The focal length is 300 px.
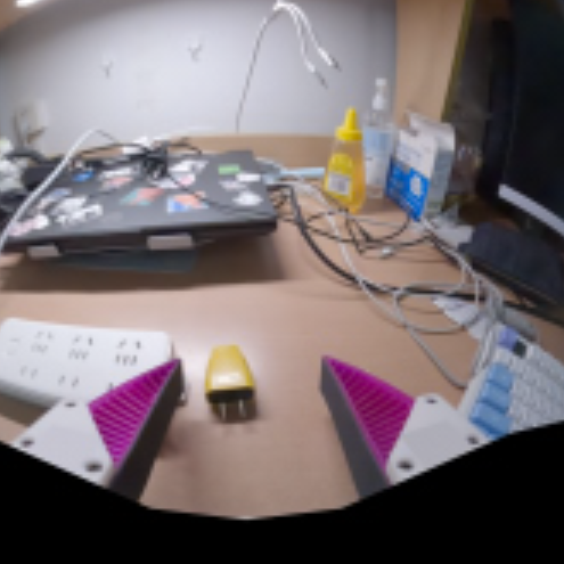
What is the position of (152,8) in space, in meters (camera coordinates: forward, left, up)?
(0.394, 0.268, 0.597)

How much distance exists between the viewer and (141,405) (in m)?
0.110

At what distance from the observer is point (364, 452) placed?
8.8cm

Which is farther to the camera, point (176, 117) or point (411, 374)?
point (176, 117)

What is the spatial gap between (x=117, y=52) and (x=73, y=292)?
577 millimetres

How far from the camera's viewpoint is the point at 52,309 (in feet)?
0.805

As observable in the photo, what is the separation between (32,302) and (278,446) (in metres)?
0.295

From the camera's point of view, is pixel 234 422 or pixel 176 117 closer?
pixel 234 422

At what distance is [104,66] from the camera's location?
46.0cm

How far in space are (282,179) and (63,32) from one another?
67.1 centimetres

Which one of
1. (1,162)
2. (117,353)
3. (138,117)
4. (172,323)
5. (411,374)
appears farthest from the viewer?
(138,117)

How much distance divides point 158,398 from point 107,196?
300mm

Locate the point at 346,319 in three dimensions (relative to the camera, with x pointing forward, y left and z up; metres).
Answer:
(0.275, -0.061, -0.036)

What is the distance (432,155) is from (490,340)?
0.273 metres

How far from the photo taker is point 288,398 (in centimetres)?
21.1

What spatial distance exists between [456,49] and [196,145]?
47.8 cm

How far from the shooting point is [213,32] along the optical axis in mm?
468

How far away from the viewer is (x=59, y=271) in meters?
0.292

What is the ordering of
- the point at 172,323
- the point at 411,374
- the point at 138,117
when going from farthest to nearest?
the point at 138,117, the point at 172,323, the point at 411,374

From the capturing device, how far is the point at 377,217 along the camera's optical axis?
0.437m

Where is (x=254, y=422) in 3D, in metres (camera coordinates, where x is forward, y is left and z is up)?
(0.194, 0.017, -0.099)

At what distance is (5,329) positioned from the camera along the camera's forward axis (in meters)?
0.178

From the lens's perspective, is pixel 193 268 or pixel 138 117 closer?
pixel 193 268
